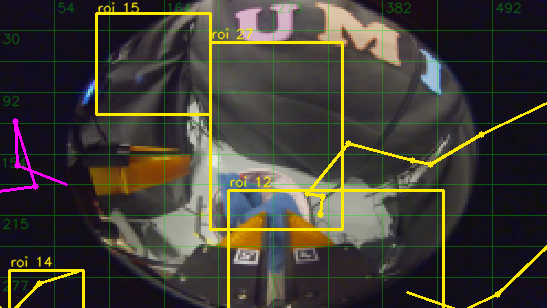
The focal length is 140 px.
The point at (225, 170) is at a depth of 41.7 inches.
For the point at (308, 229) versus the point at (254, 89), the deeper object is the point at (254, 89).
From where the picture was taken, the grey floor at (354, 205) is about 41.0 inches away.
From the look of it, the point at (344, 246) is 2.4 inches from the camera.
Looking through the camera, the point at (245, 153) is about 43.3 inches away.
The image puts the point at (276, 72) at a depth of 18.9 inches.
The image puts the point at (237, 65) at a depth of 19.4 inches.
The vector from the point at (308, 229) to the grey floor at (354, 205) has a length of 50.1 inches.
